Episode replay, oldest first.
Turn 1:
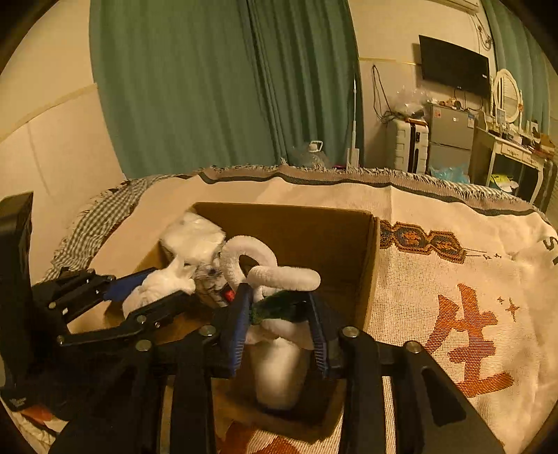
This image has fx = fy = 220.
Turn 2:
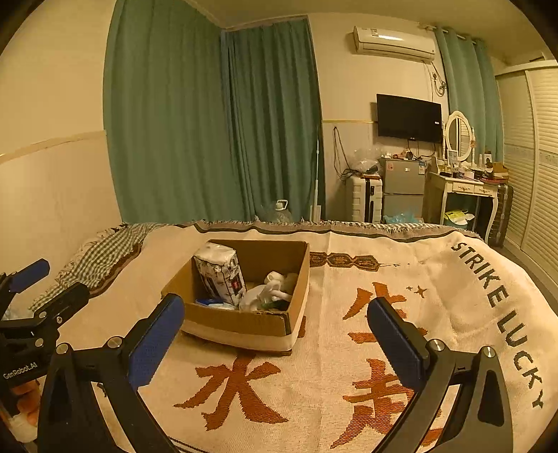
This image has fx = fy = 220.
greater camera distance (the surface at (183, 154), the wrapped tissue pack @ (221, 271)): The surface at (183, 154).
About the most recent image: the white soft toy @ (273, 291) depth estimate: 327 mm.
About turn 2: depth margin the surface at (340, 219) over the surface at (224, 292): 1841 mm.
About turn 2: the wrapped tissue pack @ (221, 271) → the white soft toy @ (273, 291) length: 102 mm.
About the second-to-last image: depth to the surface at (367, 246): 194 mm.
